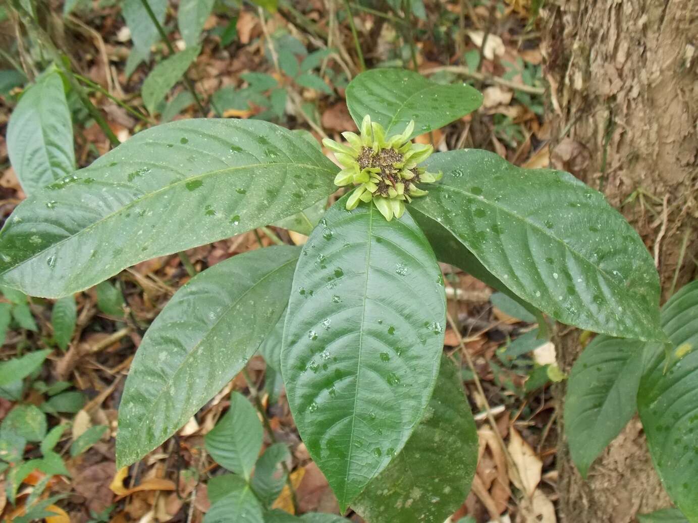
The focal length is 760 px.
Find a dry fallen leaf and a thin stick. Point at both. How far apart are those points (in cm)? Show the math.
Dry fallen leaf: pixel (523, 464), depth ≈ 71.6 cm
Thin stick: pixel (485, 400), depth ≈ 73.0 cm
Offset in the image plane ≈ 6.6 cm
Depth offset = 73.0 - 71.6 = 1.4 cm
Straight-line distance = √(offset in the image plane² + depth offset²) = √(6.6² + 1.4²) = 6.7 cm
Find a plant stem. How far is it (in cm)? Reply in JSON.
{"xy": [68, 74], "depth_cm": 52.9}
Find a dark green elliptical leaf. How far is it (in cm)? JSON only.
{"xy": [361, 341], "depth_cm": 35.1}
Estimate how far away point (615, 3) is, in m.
0.45
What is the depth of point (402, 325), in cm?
35.1
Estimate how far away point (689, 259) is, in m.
0.51
